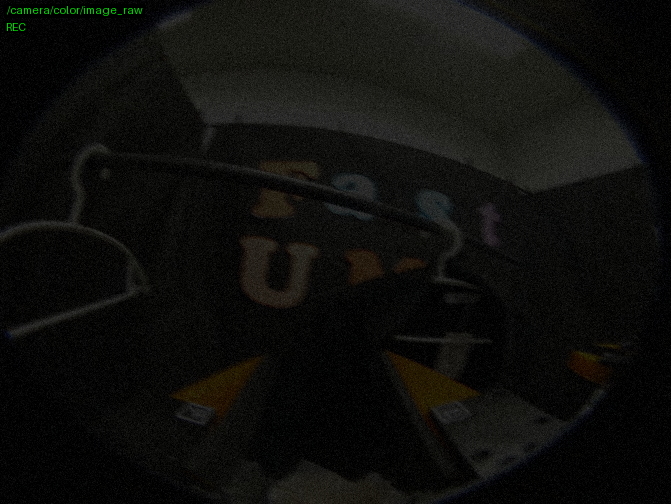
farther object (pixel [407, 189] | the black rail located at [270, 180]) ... pixel [407, 189]
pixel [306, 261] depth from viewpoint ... 0.92 m
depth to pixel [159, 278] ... 0.68 m
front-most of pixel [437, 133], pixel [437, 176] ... pixel [437, 176]
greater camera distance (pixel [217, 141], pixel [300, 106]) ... pixel [300, 106]
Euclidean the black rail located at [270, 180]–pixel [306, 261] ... 0.74 m
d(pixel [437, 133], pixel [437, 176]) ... 0.73 m
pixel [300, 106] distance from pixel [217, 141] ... 0.63 m
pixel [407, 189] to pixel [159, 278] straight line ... 1.21 m
